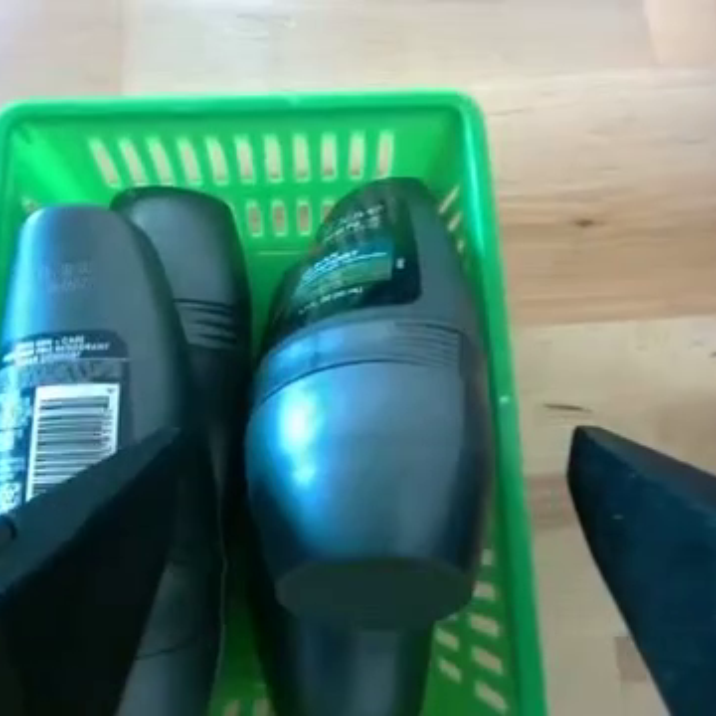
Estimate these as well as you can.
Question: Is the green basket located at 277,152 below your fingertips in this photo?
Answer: no

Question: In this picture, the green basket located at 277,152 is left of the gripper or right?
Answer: left

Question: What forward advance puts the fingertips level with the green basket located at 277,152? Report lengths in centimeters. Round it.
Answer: 7

